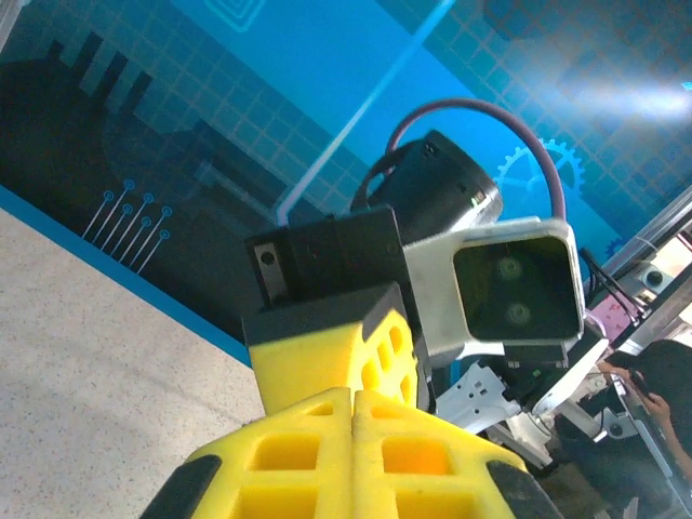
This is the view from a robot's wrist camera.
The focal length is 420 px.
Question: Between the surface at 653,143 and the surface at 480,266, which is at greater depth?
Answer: The surface at 653,143 is further away.

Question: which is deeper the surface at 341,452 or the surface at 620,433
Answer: The surface at 620,433 is the farther one.

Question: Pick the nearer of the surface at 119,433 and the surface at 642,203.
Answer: Closer: the surface at 119,433

